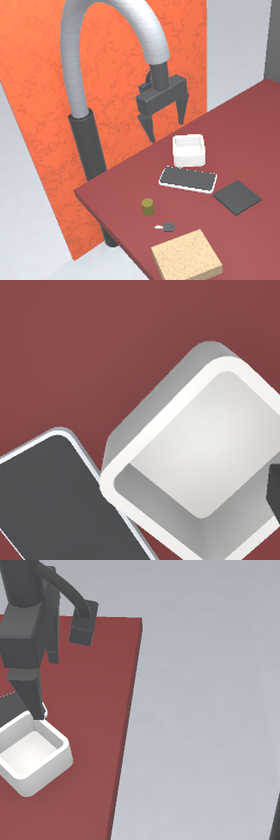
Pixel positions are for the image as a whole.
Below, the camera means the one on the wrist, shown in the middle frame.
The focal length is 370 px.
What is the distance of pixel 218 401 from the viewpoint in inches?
8.10

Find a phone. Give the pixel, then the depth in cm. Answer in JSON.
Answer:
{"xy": [75, 536], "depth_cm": 23.2}

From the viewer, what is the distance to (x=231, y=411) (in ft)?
0.682

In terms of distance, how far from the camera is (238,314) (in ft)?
0.624

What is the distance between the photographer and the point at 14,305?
188 mm

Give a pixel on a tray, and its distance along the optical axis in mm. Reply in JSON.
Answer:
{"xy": [209, 459], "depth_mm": 219}

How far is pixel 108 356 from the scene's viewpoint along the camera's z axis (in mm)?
199

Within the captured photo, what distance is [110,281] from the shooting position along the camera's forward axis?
18.4cm

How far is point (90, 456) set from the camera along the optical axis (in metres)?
0.222

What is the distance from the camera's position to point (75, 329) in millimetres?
193
